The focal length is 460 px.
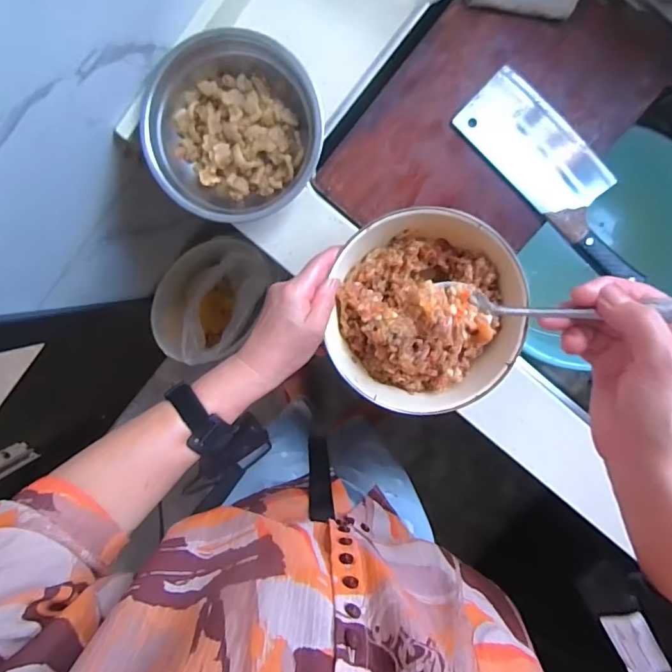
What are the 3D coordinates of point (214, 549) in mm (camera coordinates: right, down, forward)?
(-86, 151, 326)

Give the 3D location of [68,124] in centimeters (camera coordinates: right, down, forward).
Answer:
(-25.7, -20.3, 44.2)

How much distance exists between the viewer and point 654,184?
0.635 m

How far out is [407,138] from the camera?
531 mm

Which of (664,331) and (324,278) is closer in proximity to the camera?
(664,331)

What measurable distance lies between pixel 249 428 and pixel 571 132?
18.38 inches

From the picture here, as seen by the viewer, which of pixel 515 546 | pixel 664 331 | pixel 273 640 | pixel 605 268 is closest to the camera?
pixel 273 640

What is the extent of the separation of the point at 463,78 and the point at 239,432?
45.5 cm

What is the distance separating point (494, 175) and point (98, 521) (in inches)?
20.37

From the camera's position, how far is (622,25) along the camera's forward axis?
19.61 inches

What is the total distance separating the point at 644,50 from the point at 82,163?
623 mm

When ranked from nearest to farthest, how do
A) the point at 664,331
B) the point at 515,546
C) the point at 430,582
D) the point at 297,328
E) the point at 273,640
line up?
1. the point at 273,640
2. the point at 664,331
3. the point at 430,582
4. the point at 297,328
5. the point at 515,546

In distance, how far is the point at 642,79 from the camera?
1.652ft

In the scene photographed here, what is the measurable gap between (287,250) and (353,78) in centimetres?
20.3

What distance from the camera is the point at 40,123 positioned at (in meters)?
0.410

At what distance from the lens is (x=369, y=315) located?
0.459m

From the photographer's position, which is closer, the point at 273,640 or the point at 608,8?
the point at 273,640

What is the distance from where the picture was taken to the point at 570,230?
1.724 ft

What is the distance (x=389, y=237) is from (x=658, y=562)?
1.148ft

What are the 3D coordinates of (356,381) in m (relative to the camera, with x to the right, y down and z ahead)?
(0.021, 0.047, 0.471)

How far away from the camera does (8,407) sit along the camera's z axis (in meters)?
1.491

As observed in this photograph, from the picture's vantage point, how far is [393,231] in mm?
486

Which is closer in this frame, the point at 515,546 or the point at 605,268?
the point at 605,268
